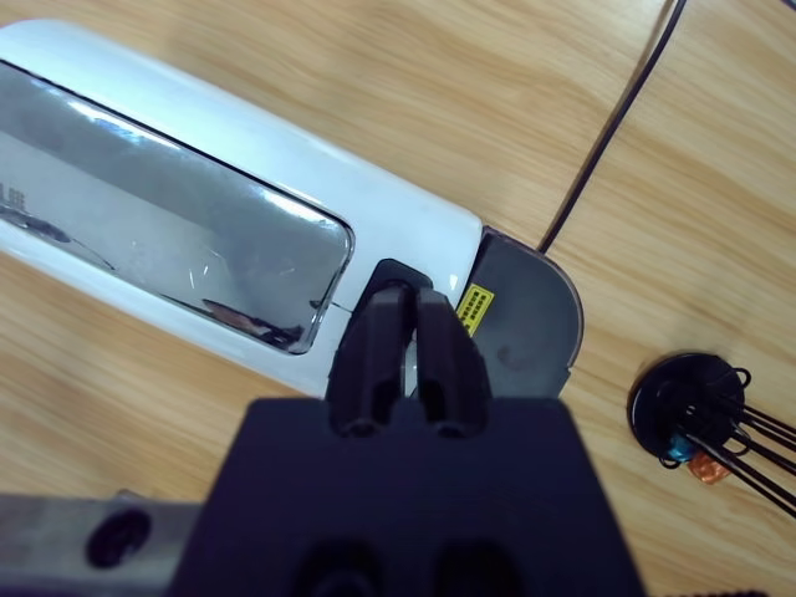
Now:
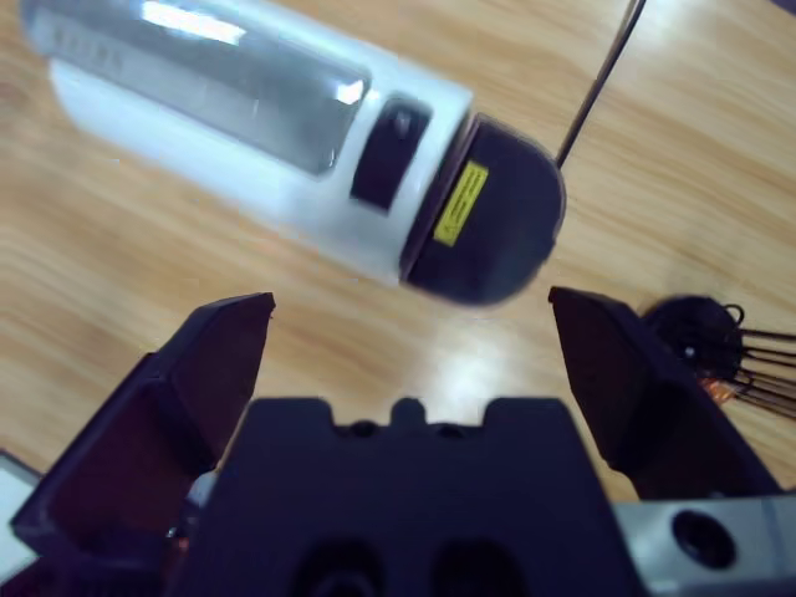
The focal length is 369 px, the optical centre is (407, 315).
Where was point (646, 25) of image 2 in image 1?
[673, 46]
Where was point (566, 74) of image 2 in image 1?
[580, 104]
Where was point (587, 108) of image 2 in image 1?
[601, 146]
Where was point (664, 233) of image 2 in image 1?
[675, 285]
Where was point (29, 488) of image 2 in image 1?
hidden
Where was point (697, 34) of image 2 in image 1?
[728, 60]
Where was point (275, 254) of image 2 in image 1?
hidden
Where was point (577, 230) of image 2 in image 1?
[582, 282]
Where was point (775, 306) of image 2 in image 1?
[781, 362]
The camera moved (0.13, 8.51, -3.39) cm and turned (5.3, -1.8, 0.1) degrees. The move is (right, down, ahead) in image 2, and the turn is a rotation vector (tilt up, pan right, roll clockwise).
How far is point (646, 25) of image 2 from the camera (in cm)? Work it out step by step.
Same point in image 1: (673, 46)
Lens distortion: too large to triangulate
Estimated depth ≈ 34.9 cm
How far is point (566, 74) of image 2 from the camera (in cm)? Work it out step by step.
Same point in image 1: (580, 104)
Lens distortion: small
With the camera's turn undone = (580, 104) rotated by (-5.3, 1.8, -0.1) degrees = (585, 144)
Disparity in y = 144 − 74 = 70 px
Pixels from centre = 144 − 315 = -171 px
Depth = (focal length × move down − pixels from centre × move ahead) / disparity = (369 × 8.51 − (-171) × (-3.39)) / 70 = (3140.19 − 579.69) / 70 = 2560.5 / 70 = 36.6 cm
